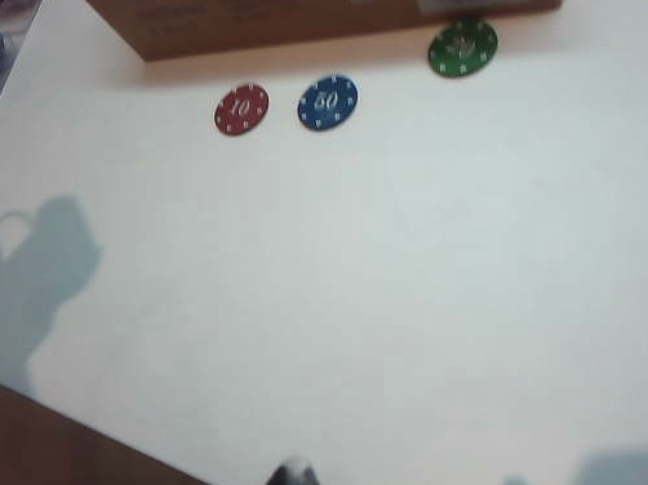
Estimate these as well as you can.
1. Estimate the camera's range to the surface at 599,383.
[a] 22.8 centimetres
[b] 10.5 centimetres
a
2. Estimate the camera's range to the surface at 209,400.
[a] 29.9 centimetres
[b] 181.2 centimetres
[c] 54.5 centimetres
[d] 99.4 centimetres
a
3. Estimate the camera's range to the surface at 460,141.
[a] 14.1 centimetres
[b] 30.0 centimetres
b
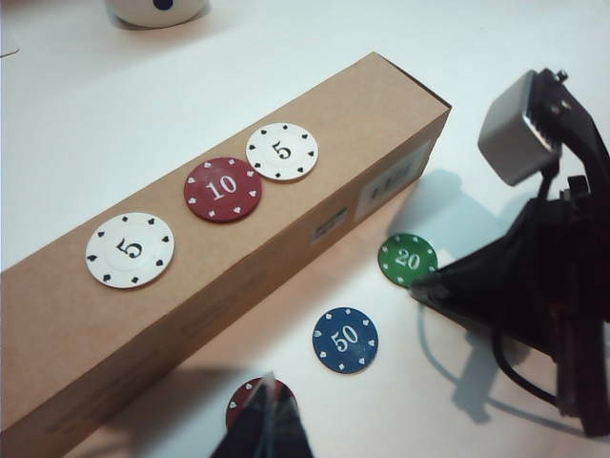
4. Estimate the camera's range to the surface at 476,340.
[a] 114.0 centimetres
[b] 25.8 centimetres
[c] 12.3 centimetres
[d] 54.3 centimetres
b
5. Estimate the camera's range to the surface at 416,275.
[a] 16.8 centimetres
[b] 27.5 centimetres
b
6. Estimate the camera's range to the surface at 517,256.
[a] 14.3 centimetres
[b] 47.5 centimetres
[c] 31.9 centimetres
[d] 21.4 centimetres
d
